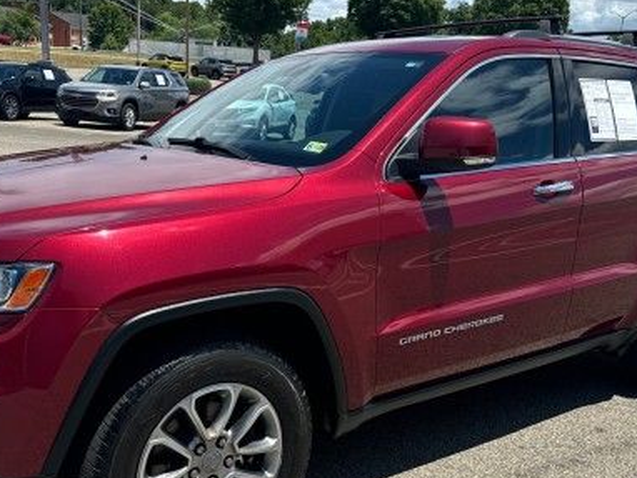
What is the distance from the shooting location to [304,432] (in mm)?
2948

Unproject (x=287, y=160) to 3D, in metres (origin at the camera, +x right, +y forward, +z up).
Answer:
(-0.11, 3.18, 0.29)

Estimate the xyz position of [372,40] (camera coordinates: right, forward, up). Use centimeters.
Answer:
(26, 420, 95)

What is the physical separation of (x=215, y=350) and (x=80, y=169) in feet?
3.00

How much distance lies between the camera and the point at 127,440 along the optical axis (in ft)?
8.26

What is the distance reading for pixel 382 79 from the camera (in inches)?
140

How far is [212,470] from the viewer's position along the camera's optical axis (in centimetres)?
278

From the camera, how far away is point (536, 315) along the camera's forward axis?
3.73 meters

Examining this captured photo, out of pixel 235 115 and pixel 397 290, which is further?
pixel 235 115

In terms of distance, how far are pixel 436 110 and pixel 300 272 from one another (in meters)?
0.96

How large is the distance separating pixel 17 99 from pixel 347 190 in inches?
825

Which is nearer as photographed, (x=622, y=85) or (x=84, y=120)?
(x=622, y=85)

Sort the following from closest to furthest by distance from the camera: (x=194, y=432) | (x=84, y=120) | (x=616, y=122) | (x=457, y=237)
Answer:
(x=194, y=432) < (x=457, y=237) < (x=616, y=122) < (x=84, y=120)

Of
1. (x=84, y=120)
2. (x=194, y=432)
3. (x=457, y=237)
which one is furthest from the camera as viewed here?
(x=84, y=120)

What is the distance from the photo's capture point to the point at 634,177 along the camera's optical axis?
13.5ft

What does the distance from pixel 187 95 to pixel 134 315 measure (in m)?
23.0

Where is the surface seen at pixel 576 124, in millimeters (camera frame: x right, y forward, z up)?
(1159, 3943, 516)

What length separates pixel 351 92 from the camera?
356 centimetres

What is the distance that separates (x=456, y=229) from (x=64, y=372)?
62.4 inches

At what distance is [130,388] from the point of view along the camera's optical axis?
2.55m

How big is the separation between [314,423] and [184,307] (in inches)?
38.4

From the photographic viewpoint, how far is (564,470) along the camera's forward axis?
3736mm

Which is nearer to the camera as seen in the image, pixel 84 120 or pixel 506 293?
pixel 506 293
